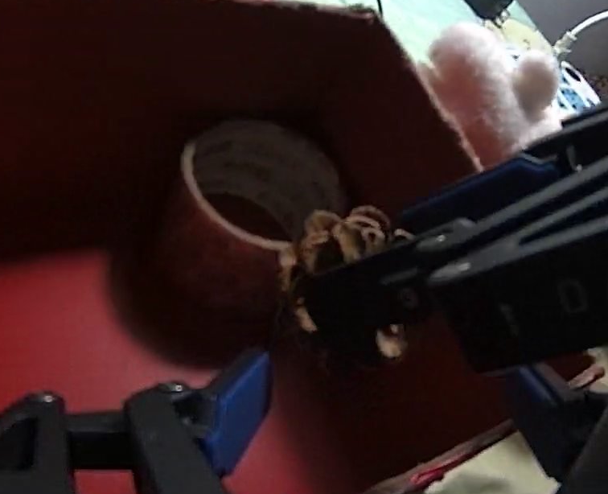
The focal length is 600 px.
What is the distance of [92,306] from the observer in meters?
0.271

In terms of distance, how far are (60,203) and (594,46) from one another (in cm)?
105.9

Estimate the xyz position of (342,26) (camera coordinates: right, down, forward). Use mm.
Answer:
(16, -104, 269)

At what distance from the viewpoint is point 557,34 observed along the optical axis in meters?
0.944

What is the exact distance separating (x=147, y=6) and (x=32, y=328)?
0.148 m

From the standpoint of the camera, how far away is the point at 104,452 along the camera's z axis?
0.099 m

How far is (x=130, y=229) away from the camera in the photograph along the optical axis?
0.992 ft

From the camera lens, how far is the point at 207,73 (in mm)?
266

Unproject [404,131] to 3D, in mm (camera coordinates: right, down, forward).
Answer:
(44, -51, 256)

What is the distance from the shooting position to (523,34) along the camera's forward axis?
0.666 metres

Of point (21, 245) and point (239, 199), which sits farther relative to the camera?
point (239, 199)

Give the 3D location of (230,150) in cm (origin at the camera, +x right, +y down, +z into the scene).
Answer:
(-4.0, -5.0, 31.4)

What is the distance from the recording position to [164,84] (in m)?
0.261

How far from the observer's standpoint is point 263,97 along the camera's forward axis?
0.967 ft

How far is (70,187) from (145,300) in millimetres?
69

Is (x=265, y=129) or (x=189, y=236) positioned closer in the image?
(x=189, y=236)

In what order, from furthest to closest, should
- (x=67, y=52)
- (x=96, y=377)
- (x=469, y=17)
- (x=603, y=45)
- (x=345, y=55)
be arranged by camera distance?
1. (x=603, y=45)
2. (x=469, y=17)
3. (x=345, y=55)
4. (x=96, y=377)
5. (x=67, y=52)

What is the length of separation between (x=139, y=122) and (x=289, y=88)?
0.255 feet

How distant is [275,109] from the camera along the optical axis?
30.5 centimetres

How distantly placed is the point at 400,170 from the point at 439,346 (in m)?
0.080

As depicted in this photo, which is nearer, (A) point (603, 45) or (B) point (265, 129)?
(B) point (265, 129)

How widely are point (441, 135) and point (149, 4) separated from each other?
0.427 ft

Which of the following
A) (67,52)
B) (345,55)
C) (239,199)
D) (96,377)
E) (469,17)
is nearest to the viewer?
(67,52)
